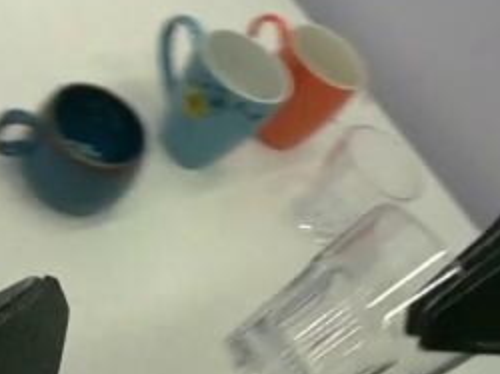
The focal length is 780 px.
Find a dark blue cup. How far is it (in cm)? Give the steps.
Location: (91, 119)
Edge pixels: (31, 183), (119, 99)
Apparent size = sqrt((119 - 31)**2 + (183 - 99)**2) = 122 px
Real size ~ 9.0 cm
Depth = focal length * real size / apparent size = 780 * 9.0 / 122 = 57.5 cm
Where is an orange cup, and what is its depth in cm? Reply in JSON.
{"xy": [325, 67], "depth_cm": 73.7}
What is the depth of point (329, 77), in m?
0.735
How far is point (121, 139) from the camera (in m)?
0.578
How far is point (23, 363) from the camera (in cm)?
13.0
